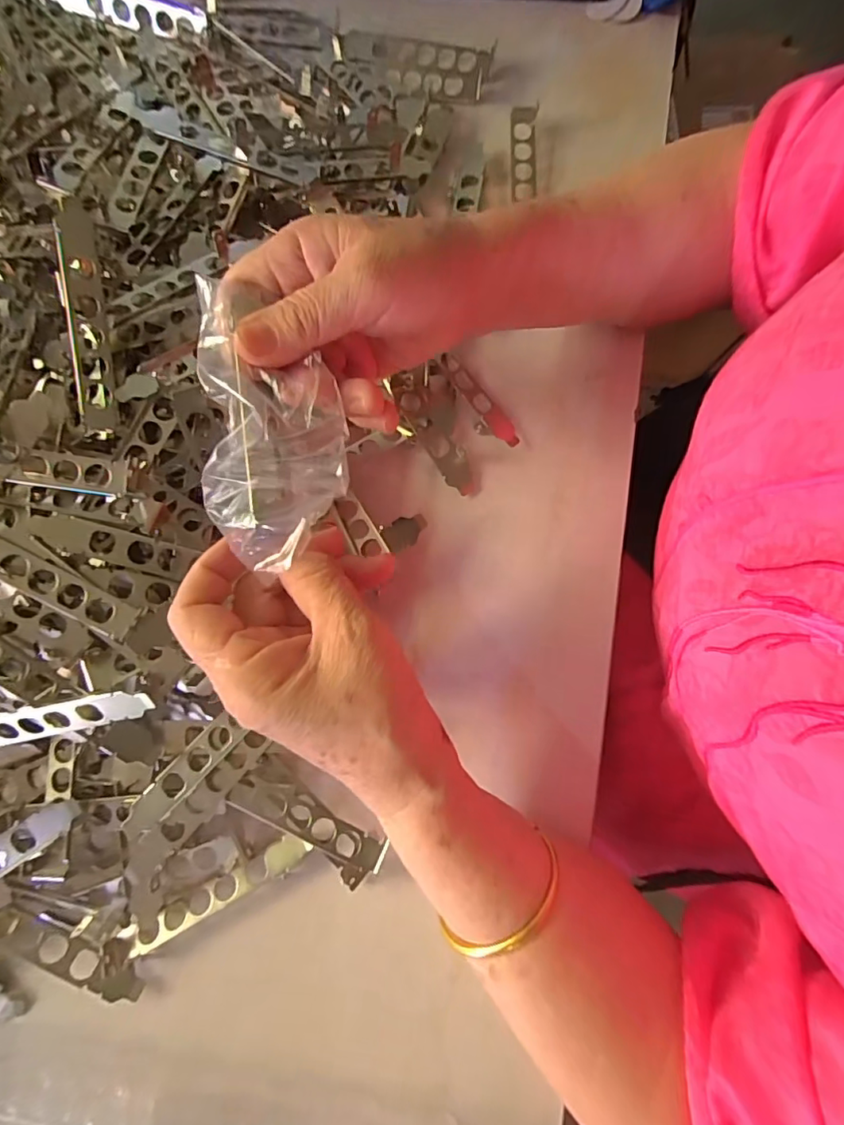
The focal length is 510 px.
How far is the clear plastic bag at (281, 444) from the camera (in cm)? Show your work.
Edges: (222, 283), (232, 552)
Actual span ~ 11.8 cm
Apparent span = sqrt((232 - 222)**2 + (552 - 283)**2) = 269 px
Distance from the camera = focal length * actual span / apparent span = 510 * 11.8 / 269 = 22.4 cm
